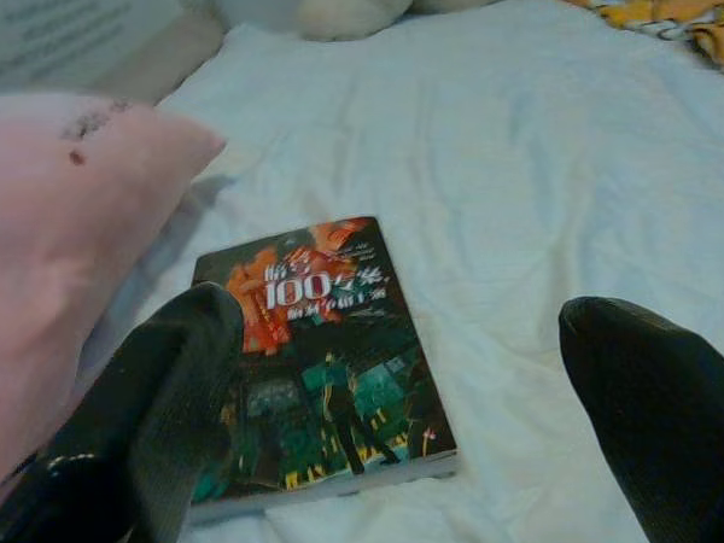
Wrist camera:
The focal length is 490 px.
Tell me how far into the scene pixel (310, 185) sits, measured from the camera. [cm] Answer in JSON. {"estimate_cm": 48.7}
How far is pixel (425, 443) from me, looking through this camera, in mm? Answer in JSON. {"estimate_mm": 231}
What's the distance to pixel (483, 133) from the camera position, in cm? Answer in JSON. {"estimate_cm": 53.7}
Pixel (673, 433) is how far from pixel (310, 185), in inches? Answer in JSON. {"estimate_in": 17.4}
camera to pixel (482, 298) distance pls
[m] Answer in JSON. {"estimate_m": 0.332}
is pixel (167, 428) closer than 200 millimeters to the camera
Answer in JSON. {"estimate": true}
